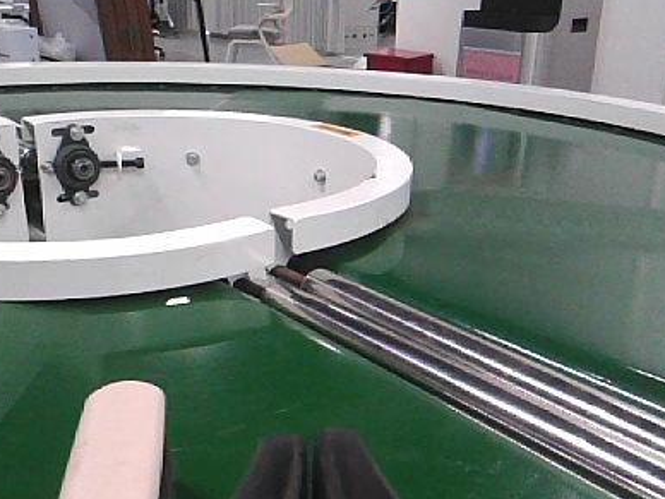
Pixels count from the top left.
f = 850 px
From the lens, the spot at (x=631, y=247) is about 79.8 centimeters away.
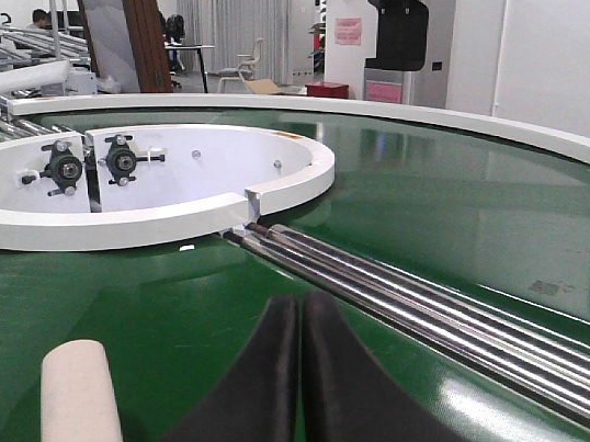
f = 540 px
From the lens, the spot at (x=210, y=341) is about 46.1 centimeters away.
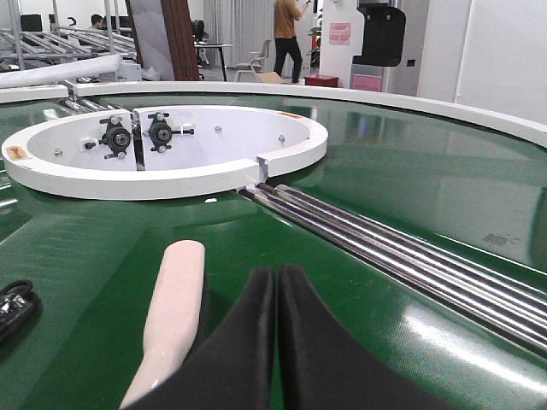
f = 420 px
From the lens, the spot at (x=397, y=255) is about 49.7 centimeters away.
